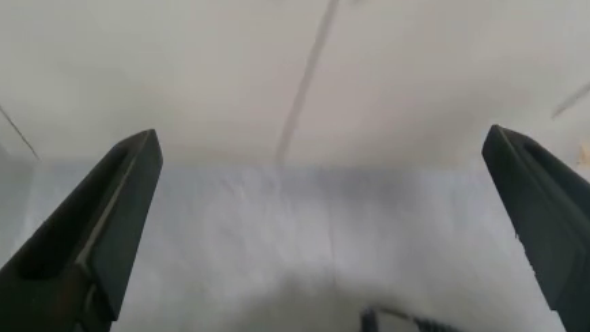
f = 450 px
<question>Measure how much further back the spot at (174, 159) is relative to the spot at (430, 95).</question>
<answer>Approximately 4.4 inches.</answer>
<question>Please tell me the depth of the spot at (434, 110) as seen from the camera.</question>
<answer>Approximately 25.6 inches.</answer>
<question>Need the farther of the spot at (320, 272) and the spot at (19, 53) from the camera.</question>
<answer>The spot at (320, 272).</answer>
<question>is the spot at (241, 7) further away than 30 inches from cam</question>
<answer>No.</answer>
